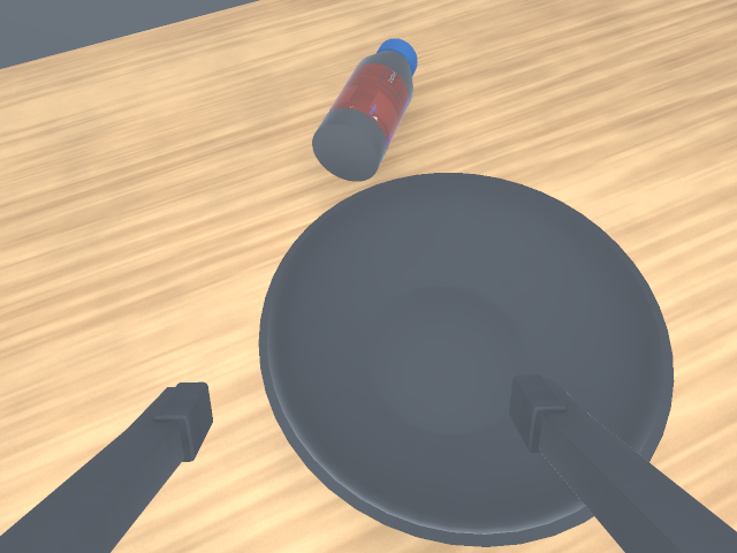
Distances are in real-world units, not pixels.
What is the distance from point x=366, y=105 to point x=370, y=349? approximately 0.141 metres
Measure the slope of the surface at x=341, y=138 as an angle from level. approximately 90 deg
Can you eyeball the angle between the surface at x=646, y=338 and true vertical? approximately 14 deg
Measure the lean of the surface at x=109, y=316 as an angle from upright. approximately 90 deg
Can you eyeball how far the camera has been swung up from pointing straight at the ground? approximately 33 deg
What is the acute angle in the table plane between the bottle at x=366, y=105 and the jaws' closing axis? approximately 69 deg
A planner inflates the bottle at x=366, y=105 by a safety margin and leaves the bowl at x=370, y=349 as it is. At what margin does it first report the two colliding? approximately 0.042 metres
